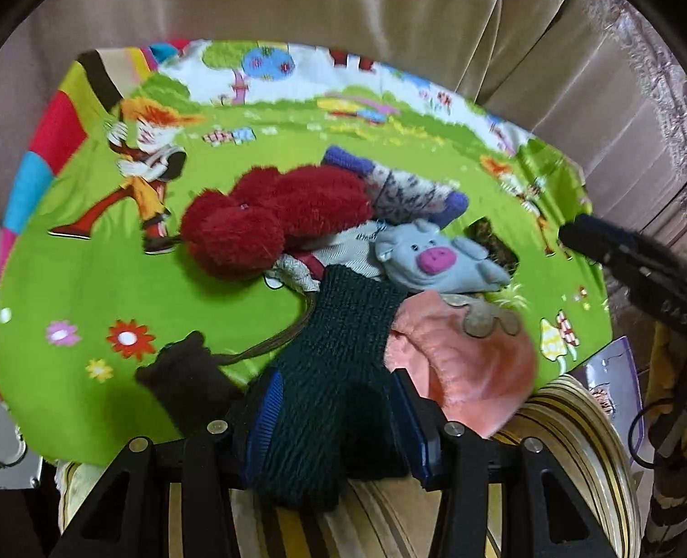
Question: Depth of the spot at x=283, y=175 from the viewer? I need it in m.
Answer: 0.178 metres

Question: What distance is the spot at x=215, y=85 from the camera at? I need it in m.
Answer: 0.356 metres

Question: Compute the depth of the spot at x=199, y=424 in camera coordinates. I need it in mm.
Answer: 116 millimetres

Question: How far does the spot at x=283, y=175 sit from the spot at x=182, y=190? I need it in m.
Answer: 0.117 metres

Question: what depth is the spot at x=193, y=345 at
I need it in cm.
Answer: 12.8 centimetres

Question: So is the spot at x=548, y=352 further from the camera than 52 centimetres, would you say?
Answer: no

